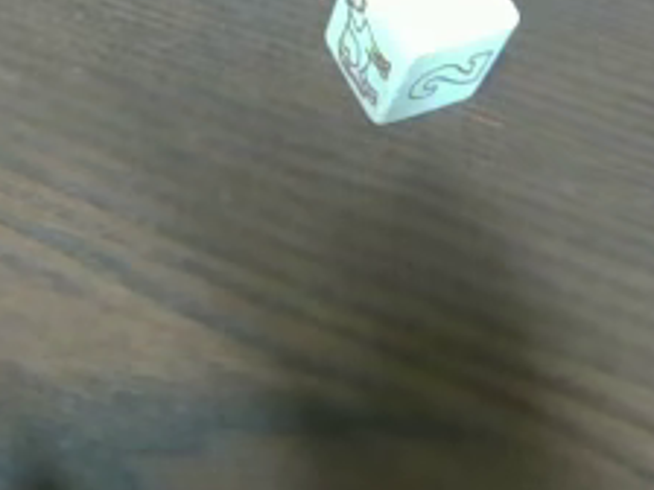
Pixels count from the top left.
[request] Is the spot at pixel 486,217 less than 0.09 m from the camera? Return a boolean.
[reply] False
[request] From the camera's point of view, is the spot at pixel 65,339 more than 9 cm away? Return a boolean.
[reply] True
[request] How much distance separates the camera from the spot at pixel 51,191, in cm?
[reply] 20.9 cm.
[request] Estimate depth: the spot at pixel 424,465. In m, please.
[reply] 0.203 m.
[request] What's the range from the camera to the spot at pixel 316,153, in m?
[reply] 0.230 m.
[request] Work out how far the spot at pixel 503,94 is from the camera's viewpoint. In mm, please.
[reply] 250 mm.
